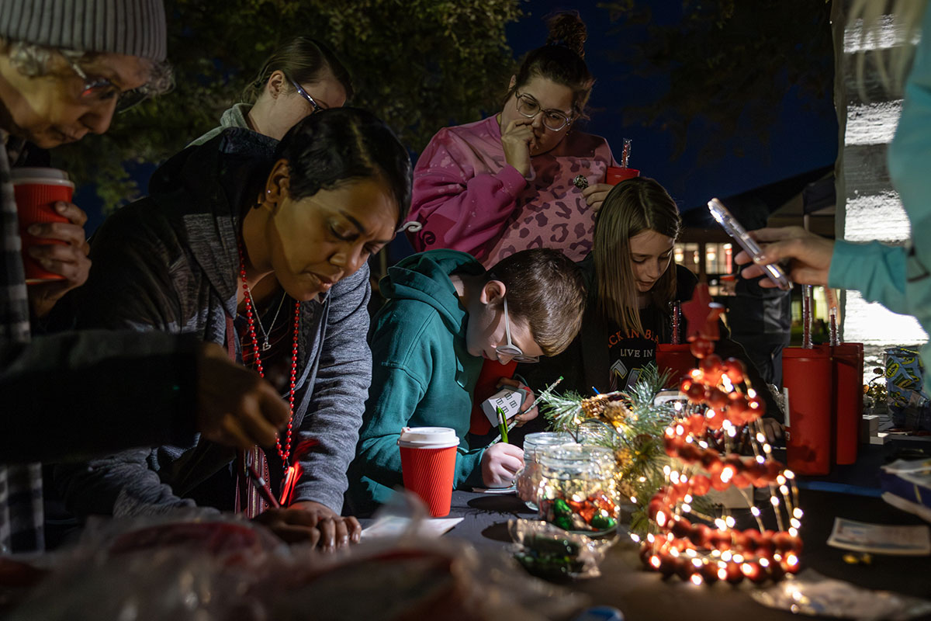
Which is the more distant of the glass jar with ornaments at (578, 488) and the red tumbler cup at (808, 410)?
The red tumbler cup, I'd say.
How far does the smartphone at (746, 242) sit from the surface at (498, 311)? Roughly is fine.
66 cm or so.
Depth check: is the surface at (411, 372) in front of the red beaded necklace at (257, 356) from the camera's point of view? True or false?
false
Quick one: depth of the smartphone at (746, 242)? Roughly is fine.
137 cm from the camera.
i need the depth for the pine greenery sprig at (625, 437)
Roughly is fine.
Looks like 145 cm.
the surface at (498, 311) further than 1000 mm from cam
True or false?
true
